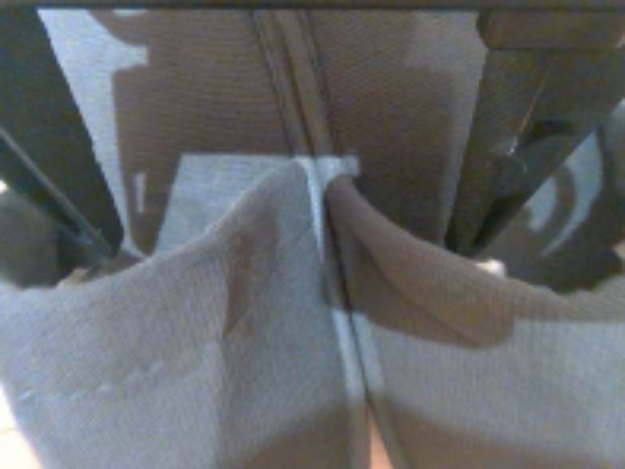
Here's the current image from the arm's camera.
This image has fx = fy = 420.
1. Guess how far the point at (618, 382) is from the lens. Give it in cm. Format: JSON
{"value_cm": 8.9}
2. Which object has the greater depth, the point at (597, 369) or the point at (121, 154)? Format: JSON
{"value": "point at (121, 154)"}
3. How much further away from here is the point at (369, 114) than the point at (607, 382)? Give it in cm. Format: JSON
{"value_cm": 2.9}
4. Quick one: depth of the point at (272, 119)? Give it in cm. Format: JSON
{"value_cm": 11.8}
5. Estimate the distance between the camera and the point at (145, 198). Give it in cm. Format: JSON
{"value_cm": 12.7}
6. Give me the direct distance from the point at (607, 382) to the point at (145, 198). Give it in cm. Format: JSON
{"value_cm": 12.6}
